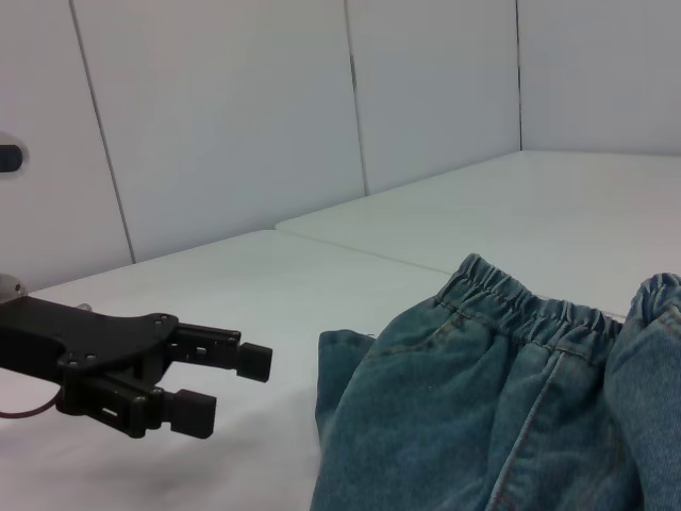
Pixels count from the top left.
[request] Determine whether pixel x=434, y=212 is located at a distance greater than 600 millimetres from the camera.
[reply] yes
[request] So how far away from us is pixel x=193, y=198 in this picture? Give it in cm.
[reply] approximately 89.3 centimetres
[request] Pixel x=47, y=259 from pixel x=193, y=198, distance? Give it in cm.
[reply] approximately 20.0 centimetres
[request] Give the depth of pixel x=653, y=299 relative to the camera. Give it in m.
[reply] approximately 0.332 metres
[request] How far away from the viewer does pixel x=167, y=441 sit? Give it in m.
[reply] approximately 0.432 metres
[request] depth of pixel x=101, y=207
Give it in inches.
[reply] approximately 32.5 inches
